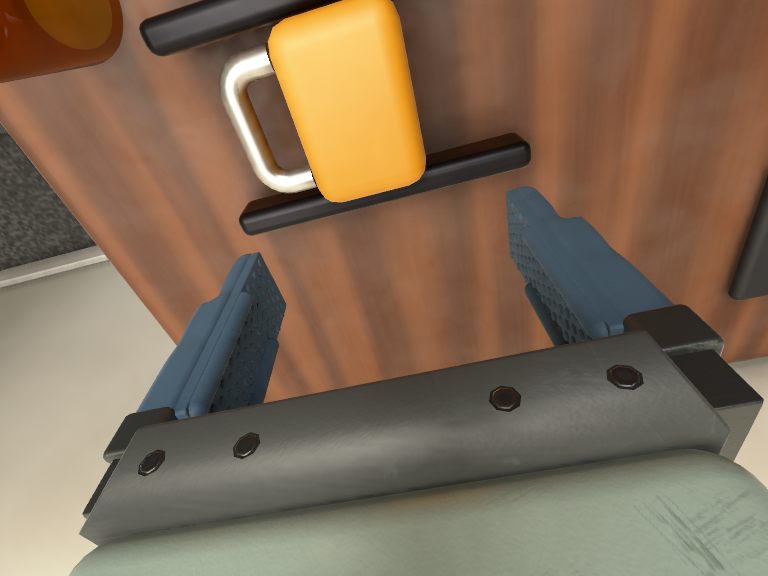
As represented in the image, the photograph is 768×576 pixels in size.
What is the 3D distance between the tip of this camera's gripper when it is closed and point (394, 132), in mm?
51

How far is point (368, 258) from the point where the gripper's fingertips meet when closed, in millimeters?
113

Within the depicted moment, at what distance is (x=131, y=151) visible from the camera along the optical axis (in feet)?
0.72

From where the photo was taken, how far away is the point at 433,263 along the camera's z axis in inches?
10.61

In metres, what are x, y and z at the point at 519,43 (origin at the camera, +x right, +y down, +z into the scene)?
(0.069, -0.124, 0.195)

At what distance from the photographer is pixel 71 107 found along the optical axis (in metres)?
0.20

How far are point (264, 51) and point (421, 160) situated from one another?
0.08m

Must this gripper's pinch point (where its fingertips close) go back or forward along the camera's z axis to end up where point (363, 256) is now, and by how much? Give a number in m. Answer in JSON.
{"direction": "forward", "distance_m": 0.111}

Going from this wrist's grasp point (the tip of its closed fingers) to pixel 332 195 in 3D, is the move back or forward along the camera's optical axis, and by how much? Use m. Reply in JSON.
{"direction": "forward", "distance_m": 0.022}

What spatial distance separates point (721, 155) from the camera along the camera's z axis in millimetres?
231

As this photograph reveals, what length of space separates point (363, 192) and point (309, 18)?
0.220 ft

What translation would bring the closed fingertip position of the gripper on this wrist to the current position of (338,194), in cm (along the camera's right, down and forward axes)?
(-2.2, -2.8, 2.1)

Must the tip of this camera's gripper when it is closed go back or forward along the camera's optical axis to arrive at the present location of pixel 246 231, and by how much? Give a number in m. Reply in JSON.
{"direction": "forward", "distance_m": 0.060}

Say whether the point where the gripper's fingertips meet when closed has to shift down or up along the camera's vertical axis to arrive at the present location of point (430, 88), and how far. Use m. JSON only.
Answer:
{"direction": "up", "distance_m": 0.093}

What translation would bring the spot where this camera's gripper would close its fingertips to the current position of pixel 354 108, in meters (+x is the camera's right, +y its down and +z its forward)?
(-0.013, -0.057, 0.000)

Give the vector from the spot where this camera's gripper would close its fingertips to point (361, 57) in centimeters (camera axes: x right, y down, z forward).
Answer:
(-0.9, -7.2, -1.0)

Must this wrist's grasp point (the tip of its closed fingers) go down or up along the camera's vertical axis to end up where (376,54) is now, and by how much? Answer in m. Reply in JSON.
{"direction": "up", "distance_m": 0.072}

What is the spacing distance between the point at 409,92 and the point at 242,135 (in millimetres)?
78

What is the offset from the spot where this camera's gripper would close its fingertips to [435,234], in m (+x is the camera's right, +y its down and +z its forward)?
(0.033, -0.022, 0.103)

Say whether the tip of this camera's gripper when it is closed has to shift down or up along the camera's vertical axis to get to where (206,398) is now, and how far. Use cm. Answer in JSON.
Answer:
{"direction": "down", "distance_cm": 4.1}
